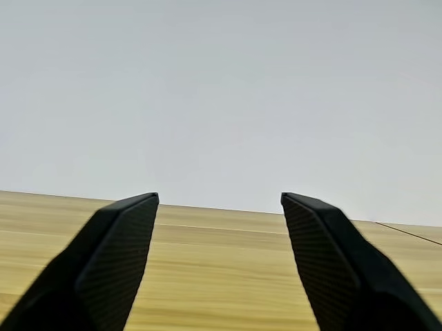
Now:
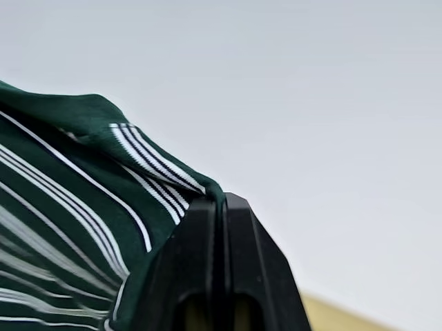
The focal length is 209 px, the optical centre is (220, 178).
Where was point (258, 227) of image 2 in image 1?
on the gripper
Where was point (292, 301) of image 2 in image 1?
on the gripper
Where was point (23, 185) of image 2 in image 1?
out of view
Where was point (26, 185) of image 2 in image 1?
out of view
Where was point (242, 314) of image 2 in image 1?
on the gripper
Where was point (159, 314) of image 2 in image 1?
on the gripper
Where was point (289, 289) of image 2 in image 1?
on the gripper
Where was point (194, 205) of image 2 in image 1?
on the gripper
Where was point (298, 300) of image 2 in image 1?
on the gripper
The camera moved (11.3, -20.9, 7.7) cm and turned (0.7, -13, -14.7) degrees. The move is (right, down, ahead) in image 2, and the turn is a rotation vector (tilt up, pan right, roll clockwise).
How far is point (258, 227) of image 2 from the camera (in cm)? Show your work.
Match in image 1: it moves with the camera, so can't triangulate
Depth ≈ 7.3 cm
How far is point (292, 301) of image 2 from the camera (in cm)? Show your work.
Match in image 1: it moves with the camera, so can't triangulate
Depth ≈ 5.5 cm
